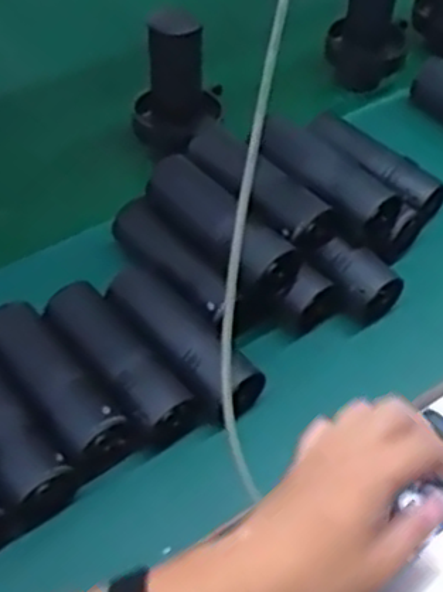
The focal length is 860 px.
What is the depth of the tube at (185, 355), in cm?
76.0
